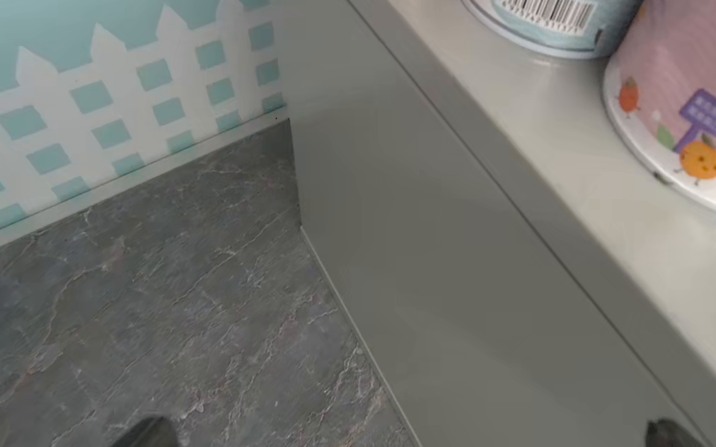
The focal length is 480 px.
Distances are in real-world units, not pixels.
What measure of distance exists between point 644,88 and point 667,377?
73 millimetres

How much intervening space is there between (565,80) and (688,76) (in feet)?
0.136

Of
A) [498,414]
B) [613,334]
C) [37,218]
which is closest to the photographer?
[613,334]

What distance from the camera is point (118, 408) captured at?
436mm

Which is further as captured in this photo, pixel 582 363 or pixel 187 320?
pixel 187 320

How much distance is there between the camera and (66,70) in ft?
1.497

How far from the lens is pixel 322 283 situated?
0.493m

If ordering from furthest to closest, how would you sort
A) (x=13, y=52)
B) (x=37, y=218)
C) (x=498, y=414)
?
(x=37, y=218), (x=13, y=52), (x=498, y=414)

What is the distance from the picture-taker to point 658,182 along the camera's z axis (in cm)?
13.0

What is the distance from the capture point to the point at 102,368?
45.1 cm

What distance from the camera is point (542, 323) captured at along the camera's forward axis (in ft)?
0.536

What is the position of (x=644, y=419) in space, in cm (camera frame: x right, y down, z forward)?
(8.3, 5.2, 13.4)

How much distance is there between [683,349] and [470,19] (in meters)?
0.117

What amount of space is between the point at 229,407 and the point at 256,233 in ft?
0.529

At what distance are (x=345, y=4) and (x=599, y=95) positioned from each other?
11.2 cm

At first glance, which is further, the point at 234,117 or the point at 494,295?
the point at 234,117

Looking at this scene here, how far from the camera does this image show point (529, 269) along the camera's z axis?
0.156 m

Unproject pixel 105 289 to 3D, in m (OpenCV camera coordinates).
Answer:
(-0.237, 0.056, 0.486)

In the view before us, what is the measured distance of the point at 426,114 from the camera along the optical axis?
0.577 feet

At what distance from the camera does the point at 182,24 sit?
0.481 meters

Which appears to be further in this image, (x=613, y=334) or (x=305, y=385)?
(x=305, y=385)

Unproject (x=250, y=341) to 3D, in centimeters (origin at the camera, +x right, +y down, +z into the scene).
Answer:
(-9.6, 10.0, 46.4)

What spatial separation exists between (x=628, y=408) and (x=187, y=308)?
0.416m
